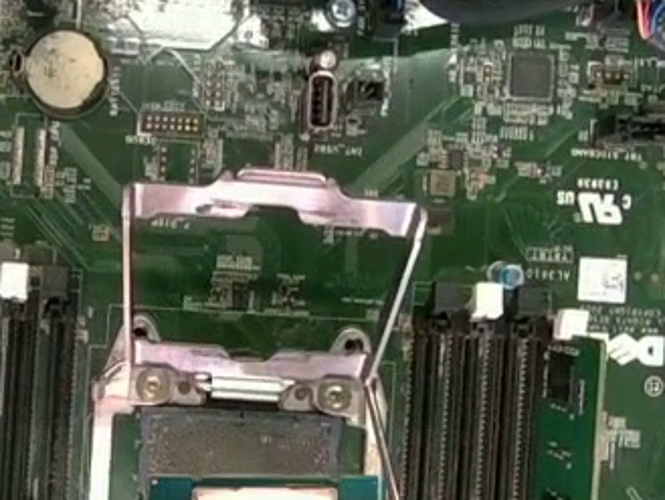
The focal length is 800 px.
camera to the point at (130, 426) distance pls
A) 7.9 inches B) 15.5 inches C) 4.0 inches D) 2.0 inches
A
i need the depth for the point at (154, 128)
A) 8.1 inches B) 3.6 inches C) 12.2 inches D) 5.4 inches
A
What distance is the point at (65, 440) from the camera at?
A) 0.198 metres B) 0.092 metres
A
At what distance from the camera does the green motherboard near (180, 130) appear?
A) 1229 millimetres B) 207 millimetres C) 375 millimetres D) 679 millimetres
B
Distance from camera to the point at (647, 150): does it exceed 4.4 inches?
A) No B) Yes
B
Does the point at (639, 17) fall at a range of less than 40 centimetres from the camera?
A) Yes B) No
A
